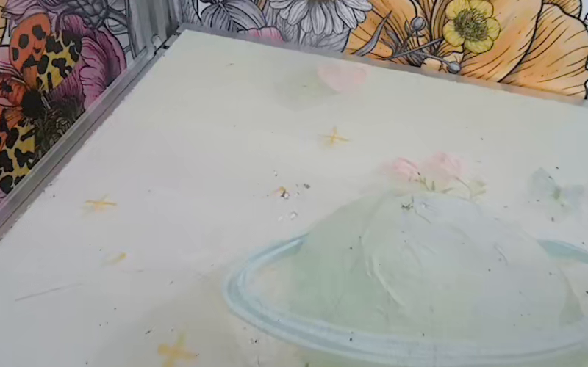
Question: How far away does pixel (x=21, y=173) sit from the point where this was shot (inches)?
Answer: Depth: 18.2 inches.

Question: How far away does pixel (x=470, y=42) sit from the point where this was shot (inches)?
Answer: Depth: 20.6 inches.

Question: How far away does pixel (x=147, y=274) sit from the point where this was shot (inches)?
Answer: Depth: 13.6 inches.

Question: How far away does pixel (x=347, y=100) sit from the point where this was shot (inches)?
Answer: Depth: 19.0 inches.

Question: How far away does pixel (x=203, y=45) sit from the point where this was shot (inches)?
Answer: Depth: 21.3 inches.

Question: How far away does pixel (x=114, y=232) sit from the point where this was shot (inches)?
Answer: Depth: 14.6 inches.

